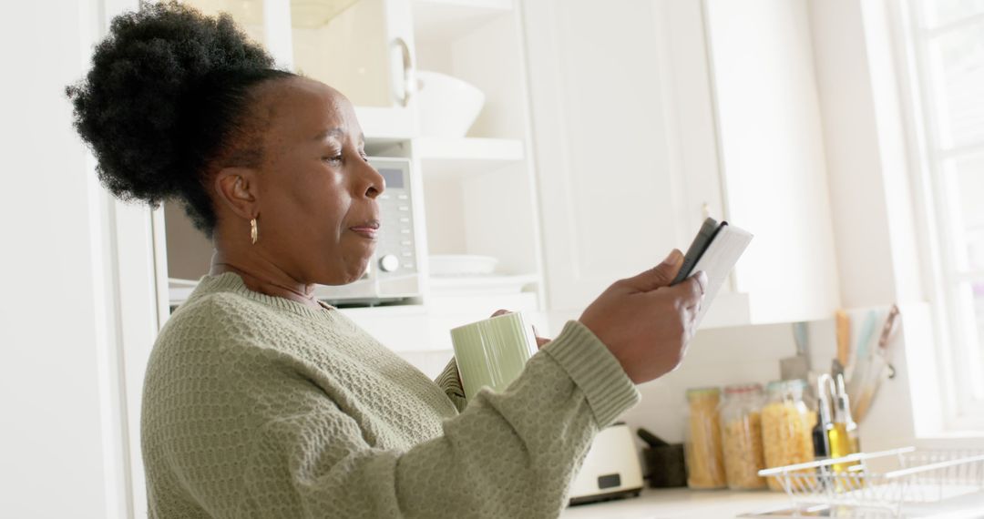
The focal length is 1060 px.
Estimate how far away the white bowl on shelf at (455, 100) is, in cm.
240.2
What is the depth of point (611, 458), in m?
2.56
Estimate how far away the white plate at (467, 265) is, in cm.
236.3
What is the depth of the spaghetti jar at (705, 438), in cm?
268.6
